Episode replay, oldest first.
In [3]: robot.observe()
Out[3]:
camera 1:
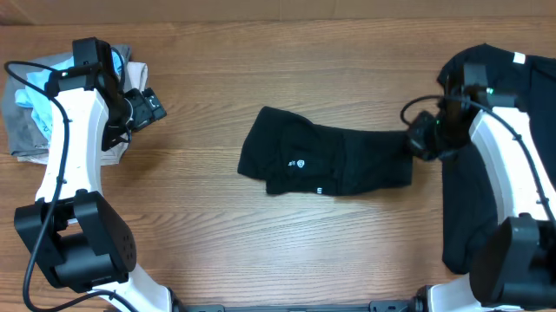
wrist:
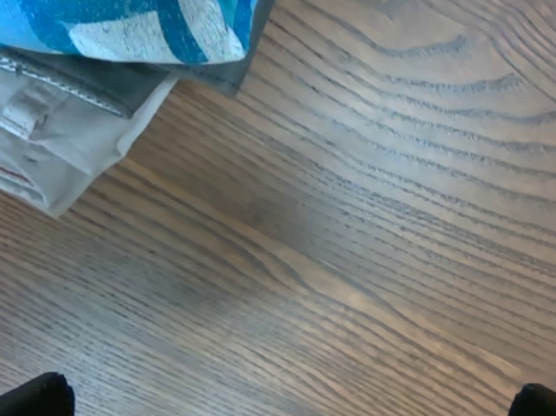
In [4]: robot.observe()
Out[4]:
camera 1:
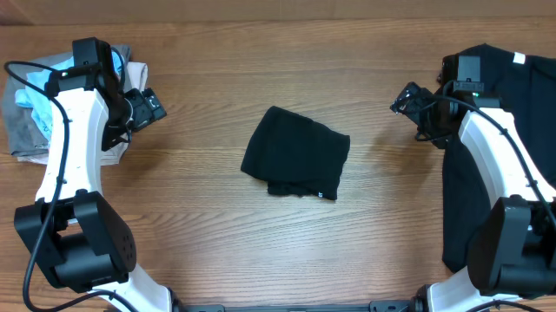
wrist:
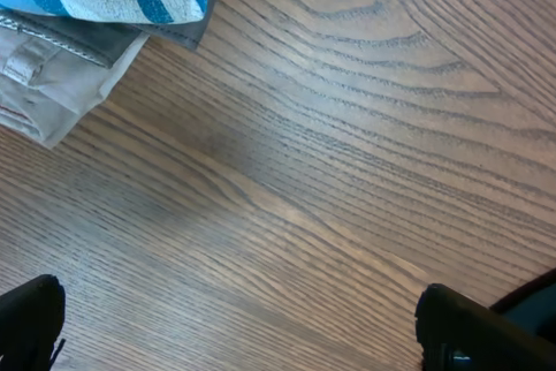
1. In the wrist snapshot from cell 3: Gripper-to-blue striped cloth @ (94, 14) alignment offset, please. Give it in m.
The end effector points straight at the blue striped cloth @ (94, 14) after shifting 0.049 m left and 0.072 m up.
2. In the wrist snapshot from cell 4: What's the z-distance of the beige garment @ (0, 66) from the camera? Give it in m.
From the lens, the beige garment @ (0, 66) is about 0.158 m away.
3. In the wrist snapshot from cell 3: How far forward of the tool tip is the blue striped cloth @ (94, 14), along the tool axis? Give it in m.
In the gripper's forward direction, the gap from the tips to the blue striped cloth @ (94, 14) measures 0.055 m.
